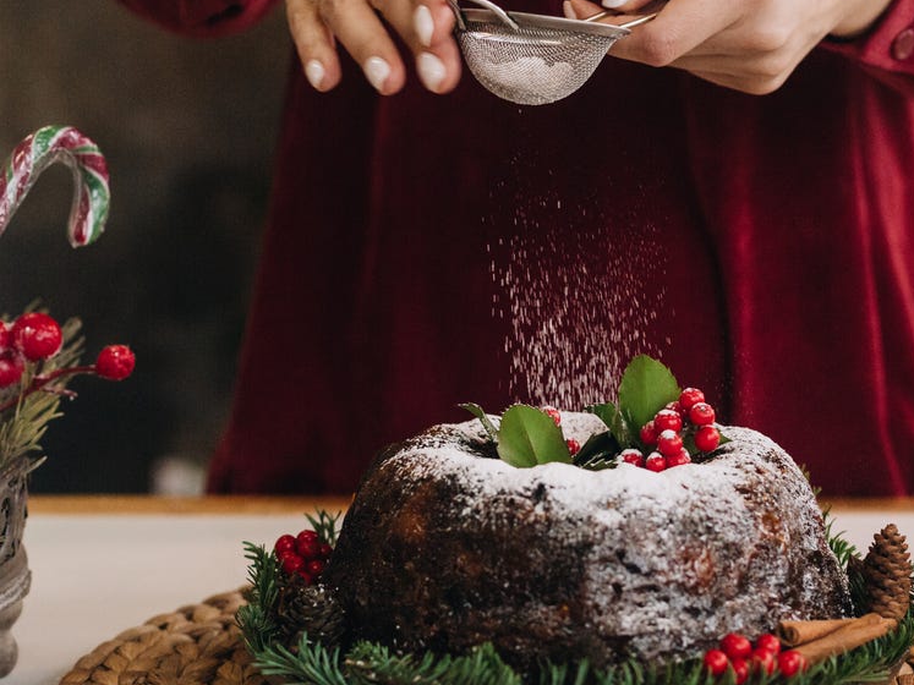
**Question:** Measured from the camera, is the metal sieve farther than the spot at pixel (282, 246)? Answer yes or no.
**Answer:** no

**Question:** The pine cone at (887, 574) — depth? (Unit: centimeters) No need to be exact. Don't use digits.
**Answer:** eighty-eight centimetres

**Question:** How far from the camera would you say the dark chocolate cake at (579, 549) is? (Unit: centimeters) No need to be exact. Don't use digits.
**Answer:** eighty centimetres

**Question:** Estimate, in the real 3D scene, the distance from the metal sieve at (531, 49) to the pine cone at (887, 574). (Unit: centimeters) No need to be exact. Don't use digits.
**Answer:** twenty-six centimetres

